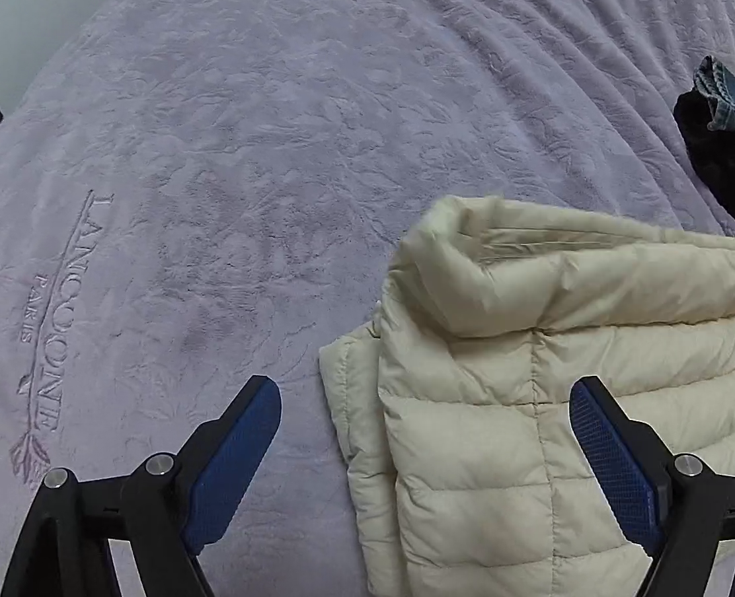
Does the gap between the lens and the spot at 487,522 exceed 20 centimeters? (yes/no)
No.
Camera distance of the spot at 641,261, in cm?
Depth: 16.7 centimeters.
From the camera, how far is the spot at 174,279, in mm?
267 millimeters or so.
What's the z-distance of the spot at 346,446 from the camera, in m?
Approximately 0.216 meters.
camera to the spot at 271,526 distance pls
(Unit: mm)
It's about 211 millimeters away.
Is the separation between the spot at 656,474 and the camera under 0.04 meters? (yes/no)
No.
